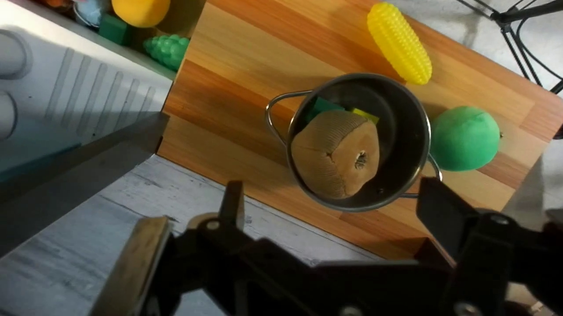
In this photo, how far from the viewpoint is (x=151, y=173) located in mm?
324

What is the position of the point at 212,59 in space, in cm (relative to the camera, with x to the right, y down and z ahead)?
(-7.4, -10.7, 34.9)

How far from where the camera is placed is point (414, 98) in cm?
29.3

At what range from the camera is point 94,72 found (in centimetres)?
34.7

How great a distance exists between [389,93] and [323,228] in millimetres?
186

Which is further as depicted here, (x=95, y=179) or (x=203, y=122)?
(x=203, y=122)

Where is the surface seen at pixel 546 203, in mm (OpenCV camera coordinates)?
(836, 146, 1016)

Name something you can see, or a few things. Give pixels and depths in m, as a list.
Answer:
- yellow plastic corn cob (400, 43): 0.308 m
- striped wooden table (232, 100): 0.362 m
- round silver metal pot (403, 140): 0.324 m

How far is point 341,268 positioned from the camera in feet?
0.292

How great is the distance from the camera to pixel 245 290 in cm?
9.9

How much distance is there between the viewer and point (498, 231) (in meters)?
0.109

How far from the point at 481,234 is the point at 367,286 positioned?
45mm

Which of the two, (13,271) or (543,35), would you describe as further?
(543,35)

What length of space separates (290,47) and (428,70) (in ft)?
0.468

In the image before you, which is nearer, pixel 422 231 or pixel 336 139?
pixel 336 139

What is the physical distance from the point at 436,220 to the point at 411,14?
0.884m

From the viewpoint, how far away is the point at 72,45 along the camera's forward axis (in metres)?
0.343

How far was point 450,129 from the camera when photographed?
0.313m
